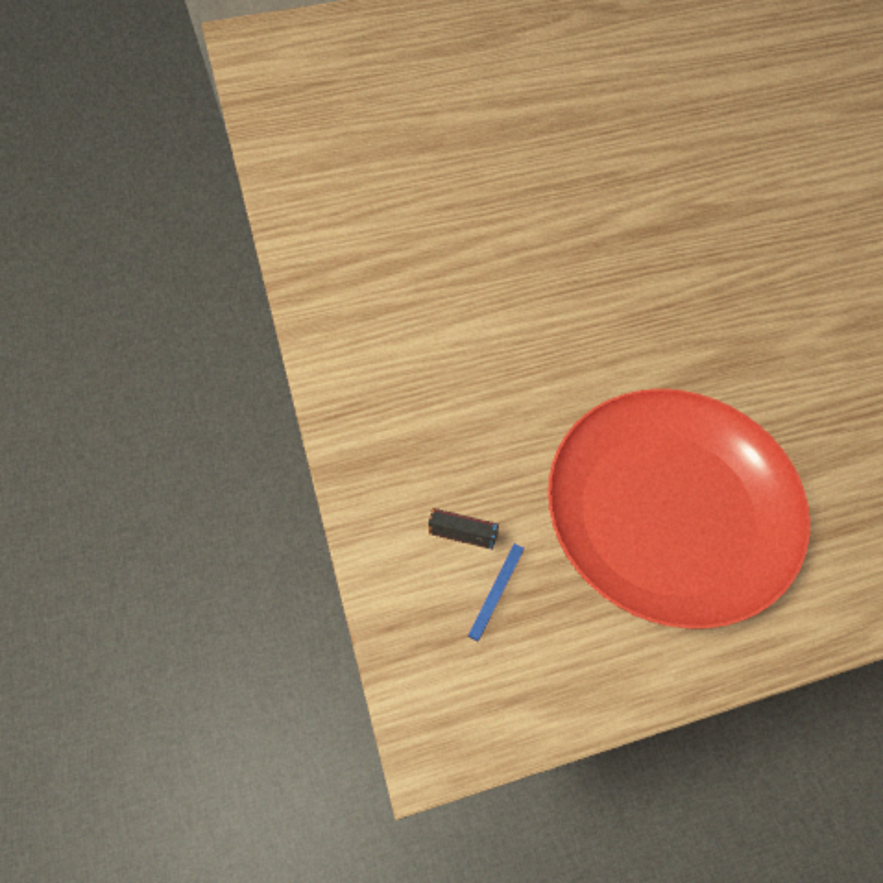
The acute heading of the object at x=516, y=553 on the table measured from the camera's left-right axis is 63°.
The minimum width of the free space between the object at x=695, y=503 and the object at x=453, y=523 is 43 millimeters.
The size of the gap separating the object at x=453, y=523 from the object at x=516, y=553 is 14 millimeters.
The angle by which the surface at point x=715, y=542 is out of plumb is 90°.
